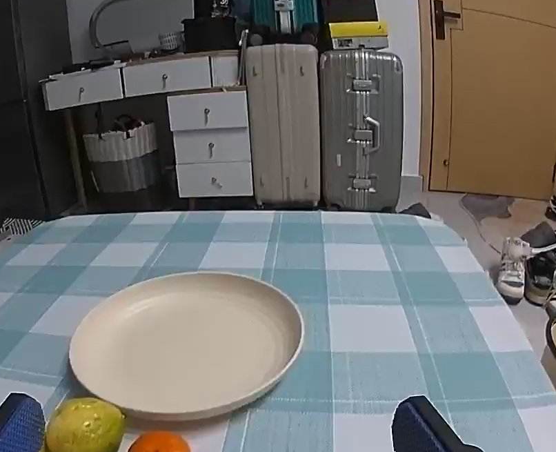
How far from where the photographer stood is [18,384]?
0.966 ft

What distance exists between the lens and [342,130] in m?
1.718

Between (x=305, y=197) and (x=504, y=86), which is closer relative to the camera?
(x=305, y=197)

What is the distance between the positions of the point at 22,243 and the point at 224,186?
1314 mm

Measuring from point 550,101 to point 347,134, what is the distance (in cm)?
139.5

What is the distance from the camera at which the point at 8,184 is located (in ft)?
6.192

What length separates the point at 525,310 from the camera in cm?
118.6

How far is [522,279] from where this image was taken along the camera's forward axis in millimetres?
1225

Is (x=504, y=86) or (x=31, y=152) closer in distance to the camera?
(x=31, y=152)

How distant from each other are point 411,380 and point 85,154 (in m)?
2.060

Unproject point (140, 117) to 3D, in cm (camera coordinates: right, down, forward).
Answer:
(-70.9, -59.1, 212.0)

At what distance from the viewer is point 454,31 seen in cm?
195.9

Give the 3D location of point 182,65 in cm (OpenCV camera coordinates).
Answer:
(-38.5, -69.7, 169.3)

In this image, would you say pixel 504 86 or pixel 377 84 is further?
pixel 504 86

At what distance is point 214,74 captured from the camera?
5.629ft

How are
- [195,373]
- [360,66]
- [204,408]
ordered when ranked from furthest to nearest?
[360,66] > [195,373] > [204,408]

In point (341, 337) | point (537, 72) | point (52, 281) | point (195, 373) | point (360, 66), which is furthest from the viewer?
point (537, 72)

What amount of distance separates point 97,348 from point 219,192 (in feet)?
5.189

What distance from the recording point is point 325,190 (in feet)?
6.050

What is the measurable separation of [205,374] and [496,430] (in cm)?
23.0

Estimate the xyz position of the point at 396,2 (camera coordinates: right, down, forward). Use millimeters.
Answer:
(648, -1173, 1936)

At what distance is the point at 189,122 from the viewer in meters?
1.771

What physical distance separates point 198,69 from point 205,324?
1550 mm
